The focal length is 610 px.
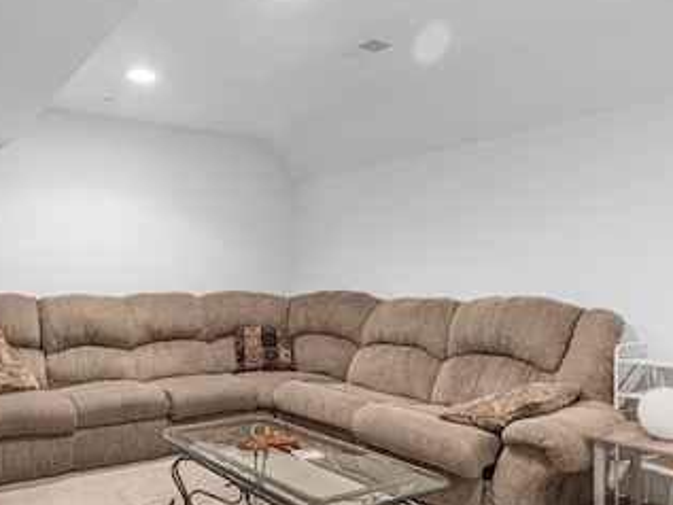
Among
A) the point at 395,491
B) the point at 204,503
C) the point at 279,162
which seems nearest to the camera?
the point at 395,491

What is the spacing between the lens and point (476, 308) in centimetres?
402

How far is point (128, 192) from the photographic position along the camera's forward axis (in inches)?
196

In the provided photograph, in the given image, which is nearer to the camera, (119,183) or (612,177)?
(612,177)

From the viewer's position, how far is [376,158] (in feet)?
16.8

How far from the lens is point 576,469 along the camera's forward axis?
2788mm

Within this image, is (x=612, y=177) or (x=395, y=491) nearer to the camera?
(x=395, y=491)

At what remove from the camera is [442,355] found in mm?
4121

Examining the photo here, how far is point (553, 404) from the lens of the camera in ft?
10.1

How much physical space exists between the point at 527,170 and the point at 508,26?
3.72ft

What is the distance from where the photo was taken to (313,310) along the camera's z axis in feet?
17.0

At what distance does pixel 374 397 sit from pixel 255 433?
43.9 inches

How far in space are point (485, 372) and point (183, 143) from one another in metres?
3.22

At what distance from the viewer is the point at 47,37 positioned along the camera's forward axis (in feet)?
8.27

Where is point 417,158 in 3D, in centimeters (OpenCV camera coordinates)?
(60, -73, 486)

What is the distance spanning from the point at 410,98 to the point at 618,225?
1598 mm

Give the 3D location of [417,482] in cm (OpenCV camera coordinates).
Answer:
(30, 90, 241)

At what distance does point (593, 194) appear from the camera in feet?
12.5

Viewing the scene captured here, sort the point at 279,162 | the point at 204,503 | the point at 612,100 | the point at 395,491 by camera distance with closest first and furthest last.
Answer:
1. the point at 395,491
2. the point at 204,503
3. the point at 612,100
4. the point at 279,162

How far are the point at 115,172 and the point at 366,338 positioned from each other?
244 cm

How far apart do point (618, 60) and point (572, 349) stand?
155cm

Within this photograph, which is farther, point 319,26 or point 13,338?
point 13,338

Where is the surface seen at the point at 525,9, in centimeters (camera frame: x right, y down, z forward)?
(88, -115, 305)
